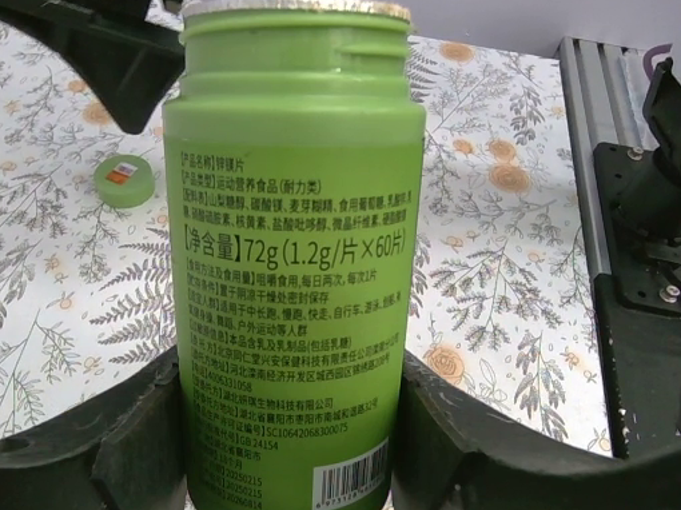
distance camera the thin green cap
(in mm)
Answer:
446
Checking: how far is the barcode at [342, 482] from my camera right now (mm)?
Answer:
103
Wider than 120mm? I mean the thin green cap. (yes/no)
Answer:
No.
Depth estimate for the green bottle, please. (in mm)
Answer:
78
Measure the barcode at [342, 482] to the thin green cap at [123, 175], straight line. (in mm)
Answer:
401
